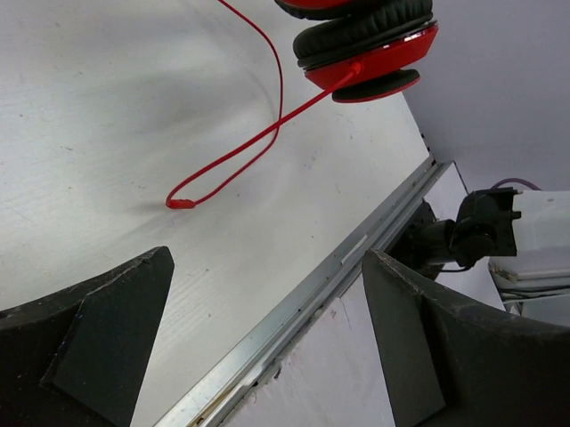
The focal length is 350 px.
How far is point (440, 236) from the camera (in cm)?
48.9
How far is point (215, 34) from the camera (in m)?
0.37
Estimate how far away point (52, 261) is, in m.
0.23
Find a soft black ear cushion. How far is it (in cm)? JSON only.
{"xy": [383, 84], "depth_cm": 21.2}
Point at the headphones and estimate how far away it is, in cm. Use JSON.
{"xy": [383, 35], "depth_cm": 18.3}
